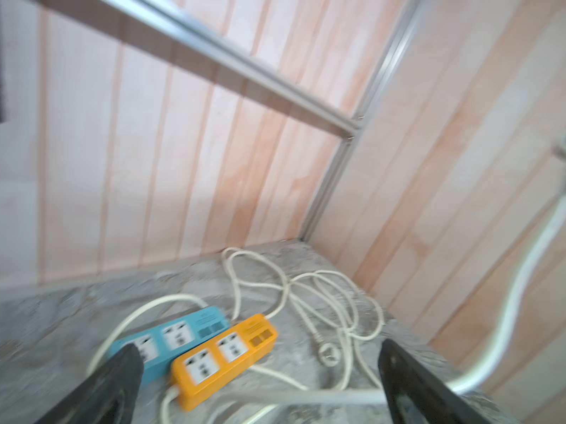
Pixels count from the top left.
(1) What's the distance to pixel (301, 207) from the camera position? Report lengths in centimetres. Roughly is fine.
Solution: 79 centimetres
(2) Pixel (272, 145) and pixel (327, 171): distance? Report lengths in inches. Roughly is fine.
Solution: 11 inches
